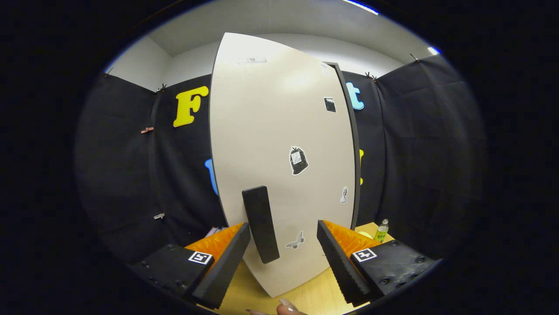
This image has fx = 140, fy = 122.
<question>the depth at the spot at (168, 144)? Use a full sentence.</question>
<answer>From where the picture was taken, the spot at (168, 144) is about 71.4cm away.</answer>
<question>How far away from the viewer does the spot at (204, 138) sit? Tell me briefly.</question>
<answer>The depth of the spot at (204, 138) is 75.0cm.</answer>
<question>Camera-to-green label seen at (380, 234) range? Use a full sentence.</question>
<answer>The z-distance from the camera to the green label seen at (380, 234) is 46.6cm.</answer>
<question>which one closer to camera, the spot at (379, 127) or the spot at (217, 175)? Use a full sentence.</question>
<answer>Of the spot at (379, 127) and the spot at (217, 175), the lower depth value goes to the spot at (217, 175).</answer>
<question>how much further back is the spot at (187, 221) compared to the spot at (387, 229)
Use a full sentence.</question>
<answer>The difference in camera distance, the spot at (187, 221) minus the spot at (387, 229), is 29.9cm.</answer>
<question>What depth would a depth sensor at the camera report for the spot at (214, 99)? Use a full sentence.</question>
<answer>The camera sees the spot at (214, 99) at a depth of 14.7cm.</answer>
